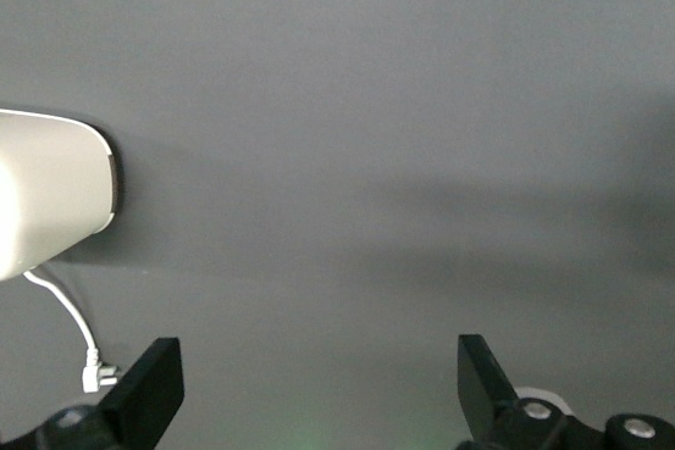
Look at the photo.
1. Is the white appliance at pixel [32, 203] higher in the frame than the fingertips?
Yes.
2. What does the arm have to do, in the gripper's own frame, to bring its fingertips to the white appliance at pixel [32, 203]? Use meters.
You'd move 0.275 m to the left, 0.027 m up and 0.257 m forward.
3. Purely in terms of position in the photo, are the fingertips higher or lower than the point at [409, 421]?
The fingertips are higher in the photo.
